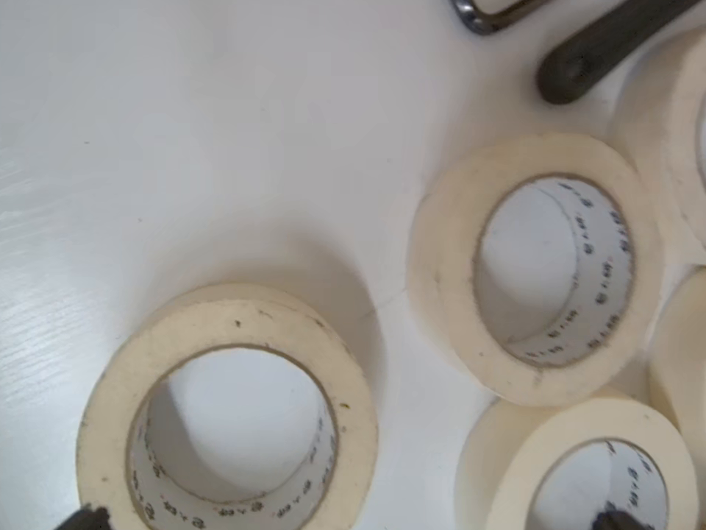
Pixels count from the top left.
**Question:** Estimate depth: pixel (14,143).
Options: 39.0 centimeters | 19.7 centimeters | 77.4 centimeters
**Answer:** 19.7 centimeters

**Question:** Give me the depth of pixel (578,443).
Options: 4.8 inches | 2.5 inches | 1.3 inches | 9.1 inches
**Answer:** 9.1 inches

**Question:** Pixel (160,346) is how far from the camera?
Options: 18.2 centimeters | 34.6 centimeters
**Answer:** 18.2 centimeters

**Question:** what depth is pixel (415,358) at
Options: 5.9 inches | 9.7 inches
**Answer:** 9.7 inches

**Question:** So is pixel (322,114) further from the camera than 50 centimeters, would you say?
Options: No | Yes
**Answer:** No

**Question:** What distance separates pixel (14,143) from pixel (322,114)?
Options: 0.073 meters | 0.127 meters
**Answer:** 0.127 meters

